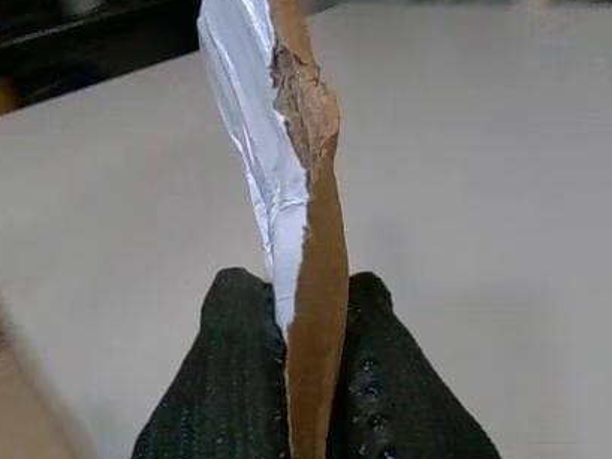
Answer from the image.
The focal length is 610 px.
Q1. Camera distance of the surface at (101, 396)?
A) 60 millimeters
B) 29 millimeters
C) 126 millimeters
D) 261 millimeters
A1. D) 261 millimeters

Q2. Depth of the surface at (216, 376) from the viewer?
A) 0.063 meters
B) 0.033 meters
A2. A) 0.063 meters

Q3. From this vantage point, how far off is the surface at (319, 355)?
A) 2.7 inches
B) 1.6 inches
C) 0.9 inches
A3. A) 2.7 inches

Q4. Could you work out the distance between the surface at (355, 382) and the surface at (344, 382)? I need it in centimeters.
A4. 0.2 centimeters

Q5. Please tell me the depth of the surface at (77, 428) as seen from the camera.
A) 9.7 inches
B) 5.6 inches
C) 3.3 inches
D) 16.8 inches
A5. A) 9.7 inches

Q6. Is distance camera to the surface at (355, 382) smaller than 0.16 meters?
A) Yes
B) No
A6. A) Yes

